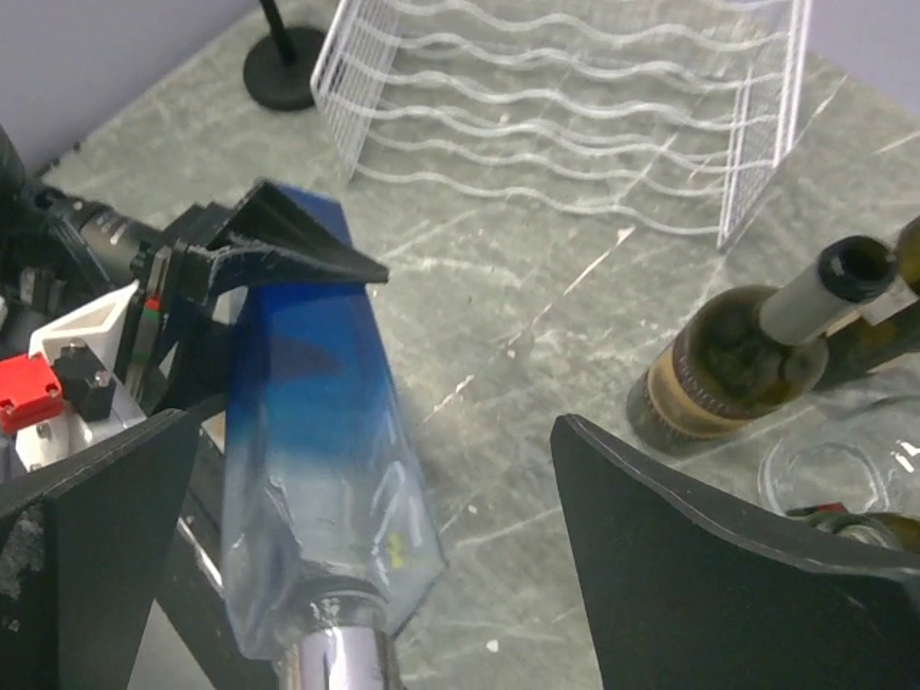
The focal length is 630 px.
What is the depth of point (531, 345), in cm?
57.0
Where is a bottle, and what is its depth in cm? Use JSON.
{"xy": [738, 365], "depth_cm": 35.2}
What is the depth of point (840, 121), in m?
0.603
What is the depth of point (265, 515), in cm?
20.6
